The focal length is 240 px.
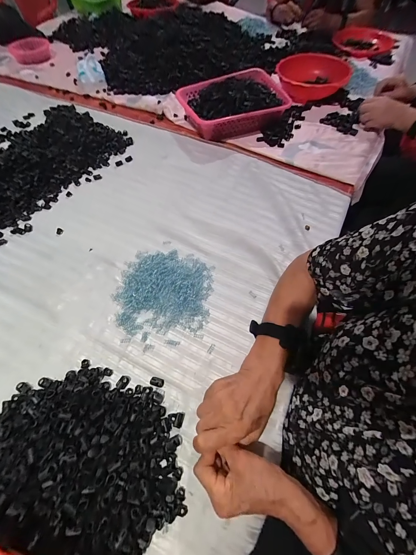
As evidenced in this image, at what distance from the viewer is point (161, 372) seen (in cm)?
39.4

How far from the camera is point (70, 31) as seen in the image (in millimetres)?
1099

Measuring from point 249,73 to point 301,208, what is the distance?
0.571 meters

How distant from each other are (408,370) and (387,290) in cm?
9.7

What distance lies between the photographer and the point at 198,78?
91.1cm

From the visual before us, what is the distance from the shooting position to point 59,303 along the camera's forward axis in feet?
1.505

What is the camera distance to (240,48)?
1.062m

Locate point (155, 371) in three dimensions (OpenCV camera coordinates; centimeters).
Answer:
(-8.6, 15.3, 39.6)

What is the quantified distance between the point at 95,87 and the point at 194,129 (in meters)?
0.433

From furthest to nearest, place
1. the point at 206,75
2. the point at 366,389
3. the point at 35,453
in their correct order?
the point at 206,75 > the point at 35,453 > the point at 366,389

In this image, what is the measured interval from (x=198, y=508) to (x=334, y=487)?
0.171 m

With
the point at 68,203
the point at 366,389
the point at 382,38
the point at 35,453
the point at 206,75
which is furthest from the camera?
the point at 382,38

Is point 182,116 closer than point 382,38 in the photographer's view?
Yes

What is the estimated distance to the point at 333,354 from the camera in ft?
0.944

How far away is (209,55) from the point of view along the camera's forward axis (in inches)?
34.75

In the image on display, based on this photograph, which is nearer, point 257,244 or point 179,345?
point 179,345

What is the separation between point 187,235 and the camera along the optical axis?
0.543m

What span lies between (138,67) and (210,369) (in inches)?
42.73

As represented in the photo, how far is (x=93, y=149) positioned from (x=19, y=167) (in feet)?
0.604

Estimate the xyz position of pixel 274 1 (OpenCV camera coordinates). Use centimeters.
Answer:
(40.7, -168.6, 148.4)

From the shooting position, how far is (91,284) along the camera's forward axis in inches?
18.88

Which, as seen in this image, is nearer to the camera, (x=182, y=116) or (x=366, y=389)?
(x=366, y=389)

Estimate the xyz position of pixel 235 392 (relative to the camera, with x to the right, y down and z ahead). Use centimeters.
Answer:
(3.4, 14.3, 30.2)
